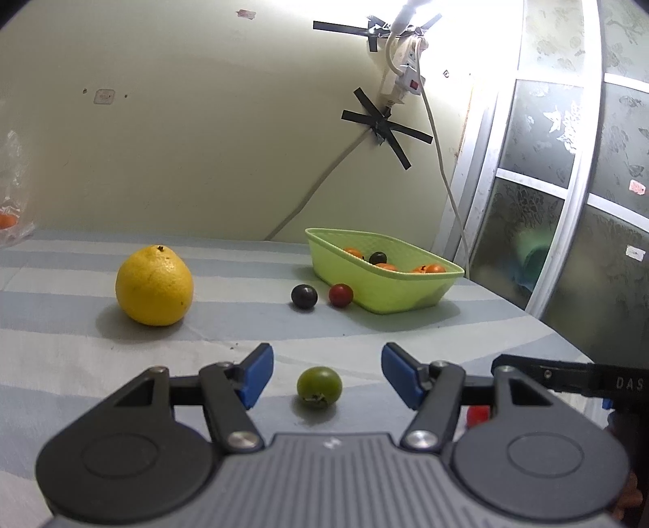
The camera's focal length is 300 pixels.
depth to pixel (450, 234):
72.9 cm
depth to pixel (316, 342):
25.3 cm
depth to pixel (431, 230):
74.7 cm
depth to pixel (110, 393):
13.7 cm
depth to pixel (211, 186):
46.0 cm
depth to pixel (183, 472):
4.5 cm
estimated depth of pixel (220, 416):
6.7 cm
